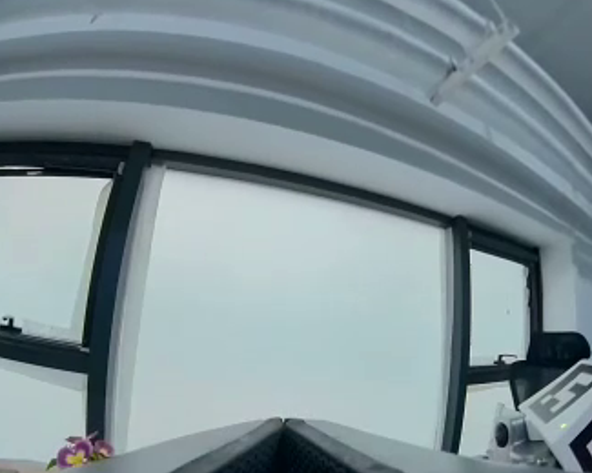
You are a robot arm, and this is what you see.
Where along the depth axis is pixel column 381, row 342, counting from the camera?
119.7 cm.
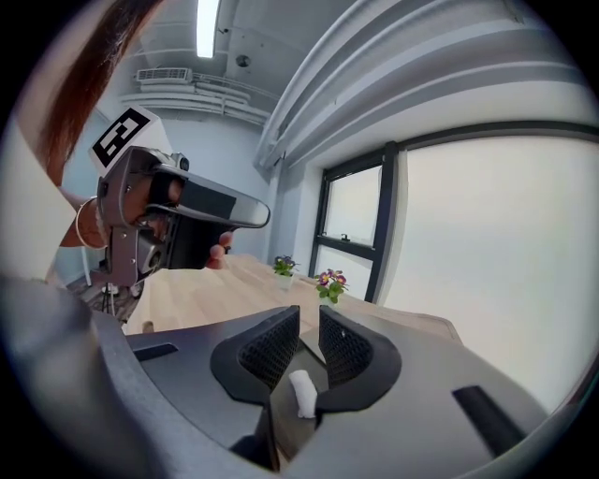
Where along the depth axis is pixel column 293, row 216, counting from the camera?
173.3 cm.
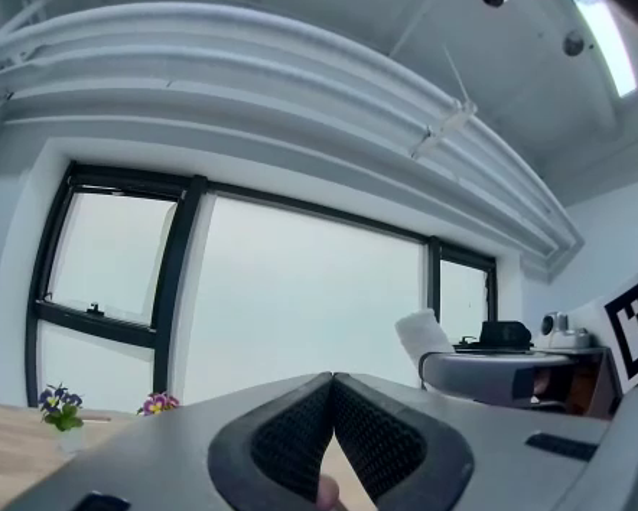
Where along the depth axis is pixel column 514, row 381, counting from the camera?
9.0 cm.
